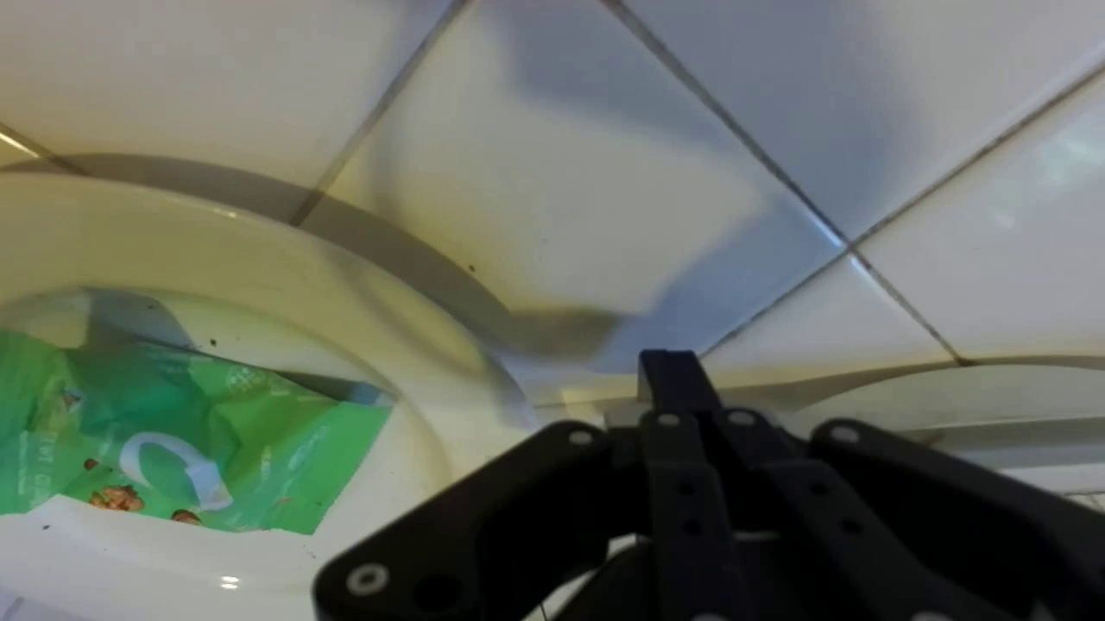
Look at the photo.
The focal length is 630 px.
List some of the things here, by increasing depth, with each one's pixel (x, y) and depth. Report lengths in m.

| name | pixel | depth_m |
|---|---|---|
| white oval plate | [79, 256] | 0.141 |
| green snack bag | [151, 429] | 0.151 |
| white dish | [1038, 425] | 0.172 |
| white oval plate | [931, 399] | 0.180 |

